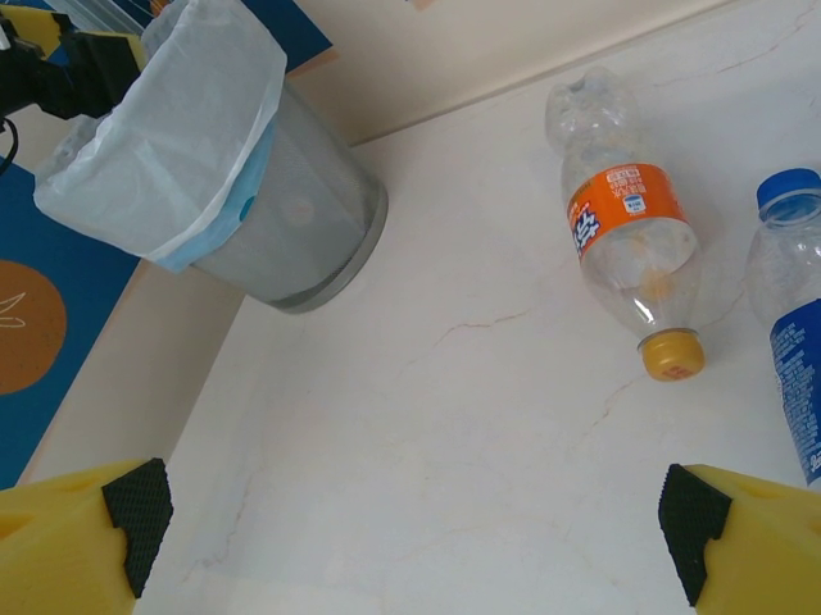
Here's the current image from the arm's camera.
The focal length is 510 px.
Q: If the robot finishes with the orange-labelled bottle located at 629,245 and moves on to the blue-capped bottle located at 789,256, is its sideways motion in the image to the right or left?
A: Right
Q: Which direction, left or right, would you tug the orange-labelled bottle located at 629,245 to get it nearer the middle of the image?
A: Left
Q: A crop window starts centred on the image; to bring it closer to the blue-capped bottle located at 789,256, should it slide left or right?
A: Right
